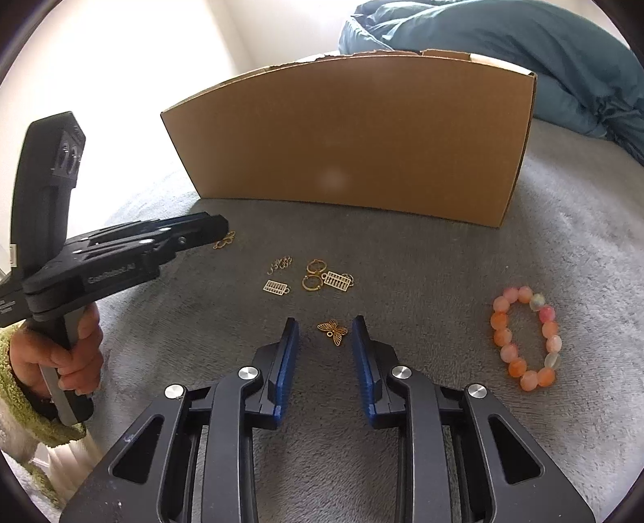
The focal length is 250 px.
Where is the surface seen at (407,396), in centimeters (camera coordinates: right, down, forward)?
(2.7, 4.2, 6.7)

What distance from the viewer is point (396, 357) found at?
0.090 metres

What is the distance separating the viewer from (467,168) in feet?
0.404

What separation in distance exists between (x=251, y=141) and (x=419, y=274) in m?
0.149

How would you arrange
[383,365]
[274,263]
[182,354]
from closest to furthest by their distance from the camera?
[383,365], [182,354], [274,263]

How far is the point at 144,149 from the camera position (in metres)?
0.965

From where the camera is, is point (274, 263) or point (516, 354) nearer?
point (516, 354)

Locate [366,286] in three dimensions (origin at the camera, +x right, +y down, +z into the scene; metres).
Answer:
(0.025, 0.014, 0.140)

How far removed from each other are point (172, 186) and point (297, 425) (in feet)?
1.122

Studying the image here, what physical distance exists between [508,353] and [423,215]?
111mm

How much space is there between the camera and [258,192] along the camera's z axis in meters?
0.212

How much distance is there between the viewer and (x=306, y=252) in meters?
0.167

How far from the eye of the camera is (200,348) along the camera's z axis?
0.132m

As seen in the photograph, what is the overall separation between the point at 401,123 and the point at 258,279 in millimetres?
130

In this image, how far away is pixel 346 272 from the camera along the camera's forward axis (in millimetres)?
150

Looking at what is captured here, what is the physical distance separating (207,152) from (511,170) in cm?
23.4

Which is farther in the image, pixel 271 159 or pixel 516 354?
pixel 271 159

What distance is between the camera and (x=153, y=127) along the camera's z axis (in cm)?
97.3

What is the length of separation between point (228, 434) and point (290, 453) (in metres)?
0.056

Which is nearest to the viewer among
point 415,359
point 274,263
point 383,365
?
point 383,365

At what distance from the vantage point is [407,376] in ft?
0.246

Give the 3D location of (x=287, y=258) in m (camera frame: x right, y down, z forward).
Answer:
(-0.023, -0.002, 0.167)

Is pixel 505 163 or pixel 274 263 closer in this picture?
pixel 505 163
